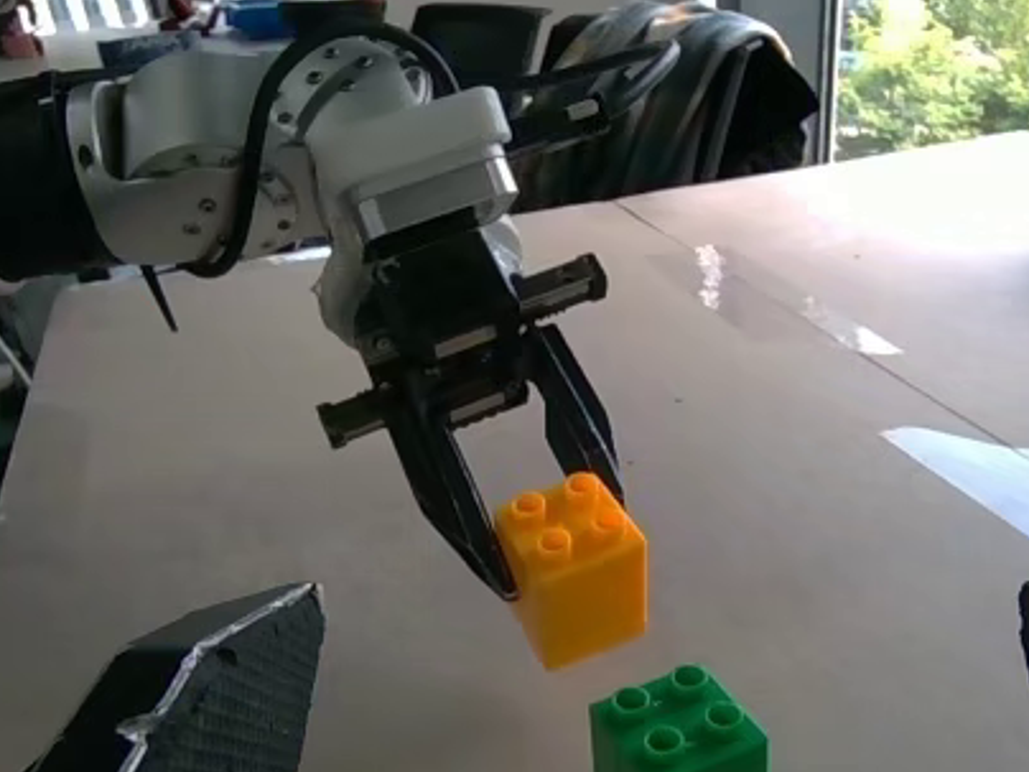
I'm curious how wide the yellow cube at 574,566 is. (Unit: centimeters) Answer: 3.5
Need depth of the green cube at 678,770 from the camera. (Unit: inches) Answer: 8.6
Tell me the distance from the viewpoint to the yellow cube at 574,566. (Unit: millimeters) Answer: 265
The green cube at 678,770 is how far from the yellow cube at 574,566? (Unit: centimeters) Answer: 6.6
